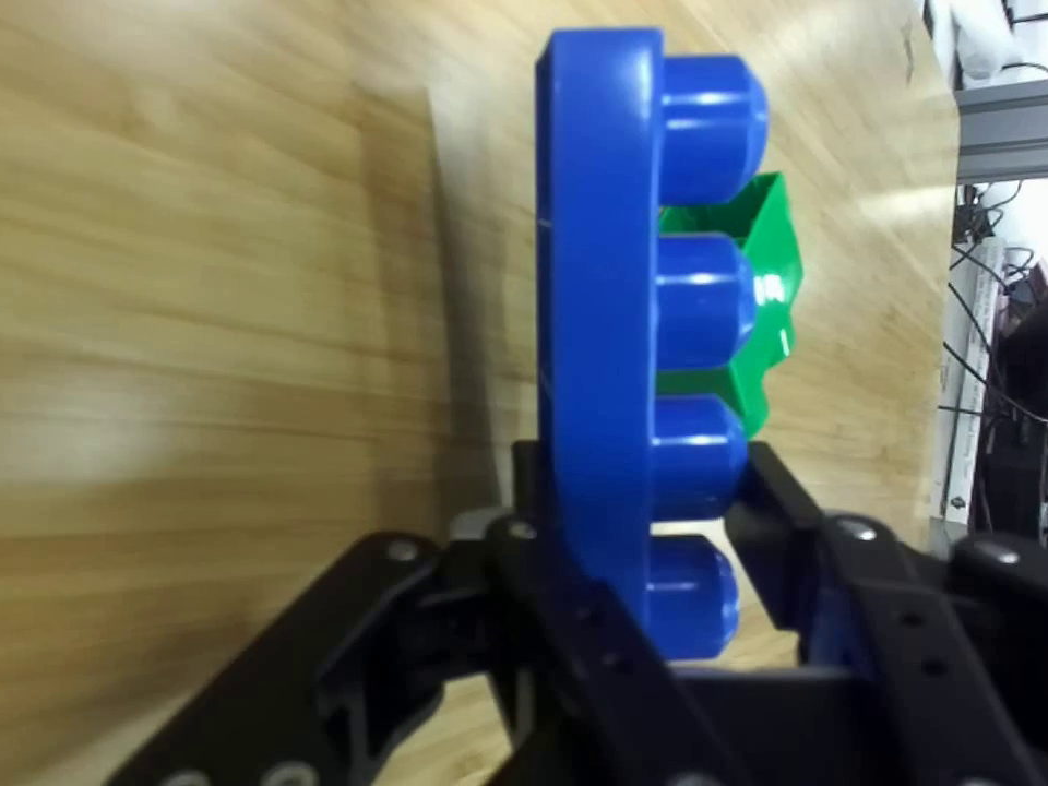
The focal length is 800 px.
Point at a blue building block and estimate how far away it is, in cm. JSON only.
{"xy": [650, 118], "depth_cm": 12.6}
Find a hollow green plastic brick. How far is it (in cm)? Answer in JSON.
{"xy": [751, 219], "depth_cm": 22.1}
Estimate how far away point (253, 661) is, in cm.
9.5
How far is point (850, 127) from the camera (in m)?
0.392
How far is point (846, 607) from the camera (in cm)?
10.3
